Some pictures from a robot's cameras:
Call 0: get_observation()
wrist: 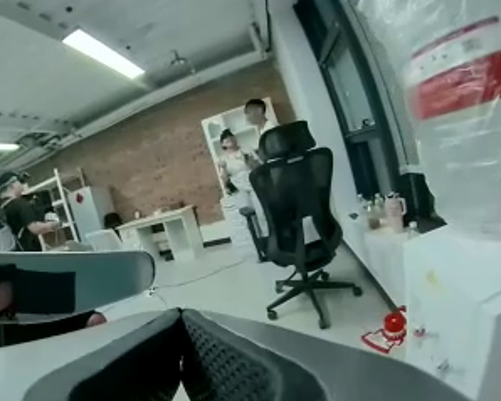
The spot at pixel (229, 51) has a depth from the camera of 3.53 m.
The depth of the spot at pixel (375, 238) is 1.70 m.
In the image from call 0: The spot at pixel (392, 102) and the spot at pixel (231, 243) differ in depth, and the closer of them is the spot at pixel (392, 102).
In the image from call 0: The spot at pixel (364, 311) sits 1.58 m from the camera.
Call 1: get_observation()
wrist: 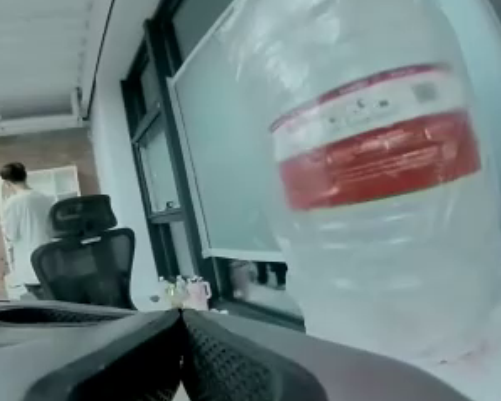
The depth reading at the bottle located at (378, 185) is 0.21 m.
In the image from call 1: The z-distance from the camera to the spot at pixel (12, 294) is 1.71 m.
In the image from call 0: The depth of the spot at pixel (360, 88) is 1.95 m.
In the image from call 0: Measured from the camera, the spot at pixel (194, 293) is 2.45 m away.
